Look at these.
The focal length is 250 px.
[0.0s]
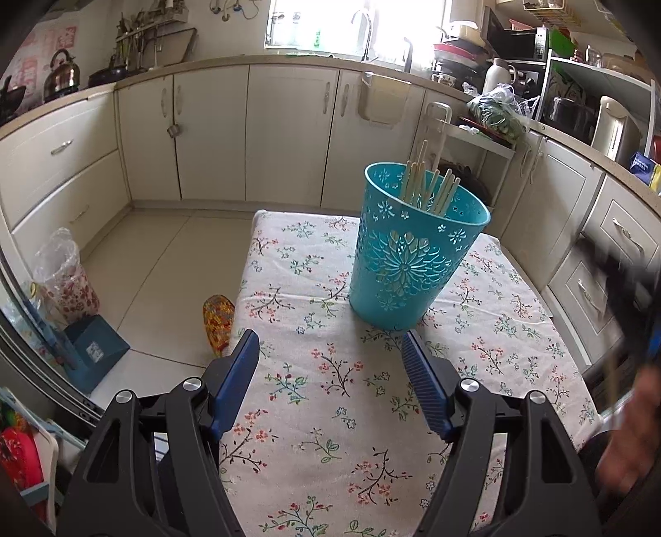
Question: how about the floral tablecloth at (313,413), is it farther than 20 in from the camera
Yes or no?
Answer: No.

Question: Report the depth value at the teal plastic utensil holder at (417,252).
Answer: It's 8.1 in away.

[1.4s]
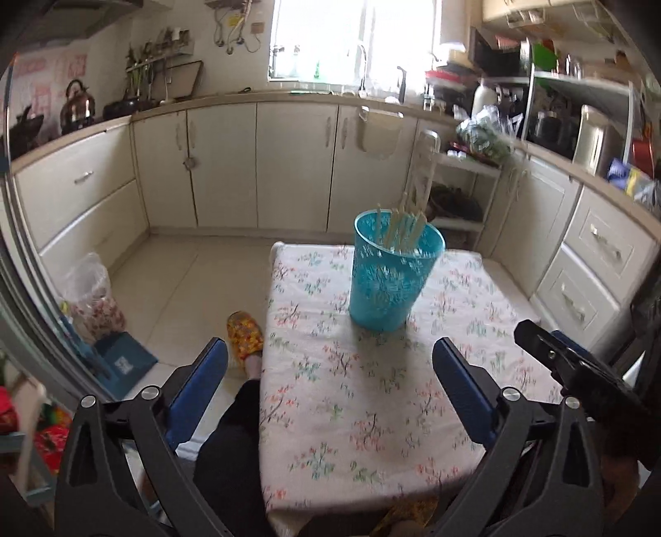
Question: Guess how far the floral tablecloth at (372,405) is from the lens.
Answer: Its depth is about 11.5 in.

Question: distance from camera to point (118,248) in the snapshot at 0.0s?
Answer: About 36.2 in.

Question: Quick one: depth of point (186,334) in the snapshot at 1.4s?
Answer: That's 32.8 in.

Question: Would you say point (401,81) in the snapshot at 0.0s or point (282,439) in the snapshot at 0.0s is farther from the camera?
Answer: Probably point (401,81) in the snapshot at 0.0s.

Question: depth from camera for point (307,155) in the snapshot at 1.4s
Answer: It's roughly 44.0 in from the lens.

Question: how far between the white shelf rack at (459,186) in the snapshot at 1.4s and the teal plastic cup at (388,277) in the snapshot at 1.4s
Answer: Close to 42.9 in.

